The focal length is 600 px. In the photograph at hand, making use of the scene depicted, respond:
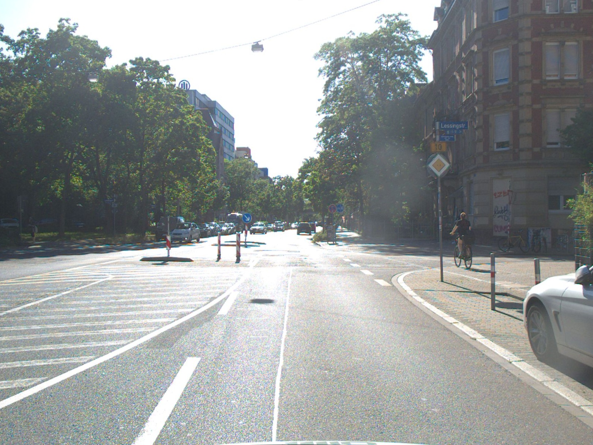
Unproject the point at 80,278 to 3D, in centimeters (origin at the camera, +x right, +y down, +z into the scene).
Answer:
(-542, 135, 1505)

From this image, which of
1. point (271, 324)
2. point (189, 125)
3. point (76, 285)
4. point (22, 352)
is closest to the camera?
point (22, 352)

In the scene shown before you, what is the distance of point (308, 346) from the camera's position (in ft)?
24.0

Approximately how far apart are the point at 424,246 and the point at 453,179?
9.93 metres

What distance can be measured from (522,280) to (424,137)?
43257 mm

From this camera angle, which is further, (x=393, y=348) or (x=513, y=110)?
(x=513, y=110)

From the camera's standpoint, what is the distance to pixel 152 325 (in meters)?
8.45

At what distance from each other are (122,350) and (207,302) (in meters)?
4.09

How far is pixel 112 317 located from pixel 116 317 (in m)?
0.08

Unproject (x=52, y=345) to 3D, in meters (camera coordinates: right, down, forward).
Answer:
(-2.90, 1.40, 7.12)

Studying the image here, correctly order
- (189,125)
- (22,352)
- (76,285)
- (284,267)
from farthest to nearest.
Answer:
1. (189,125)
2. (284,267)
3. (76,285)
4. (22,352)

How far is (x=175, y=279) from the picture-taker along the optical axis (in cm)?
1509

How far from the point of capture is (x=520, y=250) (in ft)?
94.6

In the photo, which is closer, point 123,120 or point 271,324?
point 271,324

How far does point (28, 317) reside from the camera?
29.8ft

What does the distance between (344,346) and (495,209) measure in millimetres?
29721

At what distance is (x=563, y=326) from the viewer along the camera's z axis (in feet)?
20.8

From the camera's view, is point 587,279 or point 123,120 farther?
point 123,120

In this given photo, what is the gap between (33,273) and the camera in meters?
16.8

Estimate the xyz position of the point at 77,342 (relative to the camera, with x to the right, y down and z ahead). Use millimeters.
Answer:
(-2678, 1396, 7339)

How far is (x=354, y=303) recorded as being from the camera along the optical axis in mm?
10919

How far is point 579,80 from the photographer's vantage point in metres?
32.9

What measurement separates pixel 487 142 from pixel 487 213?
3.94m
